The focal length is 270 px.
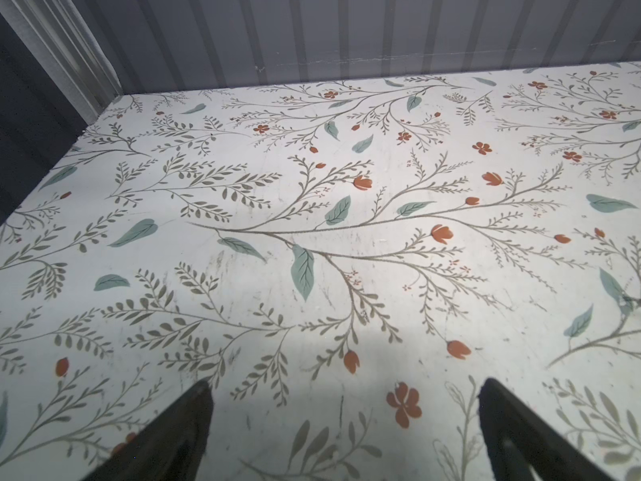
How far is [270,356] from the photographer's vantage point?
149mm

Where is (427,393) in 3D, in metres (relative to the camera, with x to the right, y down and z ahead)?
(0.053, 0.071, 0.128)

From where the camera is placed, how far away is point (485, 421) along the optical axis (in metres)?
0.086

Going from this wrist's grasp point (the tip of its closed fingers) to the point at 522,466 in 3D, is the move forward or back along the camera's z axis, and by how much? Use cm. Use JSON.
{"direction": "back", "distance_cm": 2.0}

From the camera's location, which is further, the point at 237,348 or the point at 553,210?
the point at 553,210

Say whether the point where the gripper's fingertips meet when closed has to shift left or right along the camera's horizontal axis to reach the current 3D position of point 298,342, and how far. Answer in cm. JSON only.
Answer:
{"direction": "left", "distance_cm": 2.0}

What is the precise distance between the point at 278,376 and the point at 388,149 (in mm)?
196

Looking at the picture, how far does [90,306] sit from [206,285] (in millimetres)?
70

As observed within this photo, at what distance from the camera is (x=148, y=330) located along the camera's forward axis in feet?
0.544

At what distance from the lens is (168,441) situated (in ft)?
0.247

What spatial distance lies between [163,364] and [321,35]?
368mm

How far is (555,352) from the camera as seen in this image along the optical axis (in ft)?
0.429

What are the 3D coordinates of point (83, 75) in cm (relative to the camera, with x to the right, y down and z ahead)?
(-28.8, -18.9, 35.9)

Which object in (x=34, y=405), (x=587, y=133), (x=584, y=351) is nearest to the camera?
(x=584, y=351)

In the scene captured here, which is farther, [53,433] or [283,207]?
[283,207]

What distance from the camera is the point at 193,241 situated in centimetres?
20.3

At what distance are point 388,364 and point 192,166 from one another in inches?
8.93

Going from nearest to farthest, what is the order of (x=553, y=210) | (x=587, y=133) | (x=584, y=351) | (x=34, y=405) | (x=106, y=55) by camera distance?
(x=584, y=351), (x=34, y=405), (x=553, y=210), (x=587, y=133), (x=106, y=55)

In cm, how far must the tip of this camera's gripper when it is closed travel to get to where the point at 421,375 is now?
6.1

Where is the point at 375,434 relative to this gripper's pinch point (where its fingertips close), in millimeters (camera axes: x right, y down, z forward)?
(17, 32, 28)

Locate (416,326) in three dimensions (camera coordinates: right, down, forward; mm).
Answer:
(54, 46, 148)

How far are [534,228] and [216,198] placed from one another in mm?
240

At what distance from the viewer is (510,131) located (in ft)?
0.796

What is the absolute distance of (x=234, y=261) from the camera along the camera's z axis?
188mm

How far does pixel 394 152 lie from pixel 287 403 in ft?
0.665

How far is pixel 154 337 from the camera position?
0.163 meters
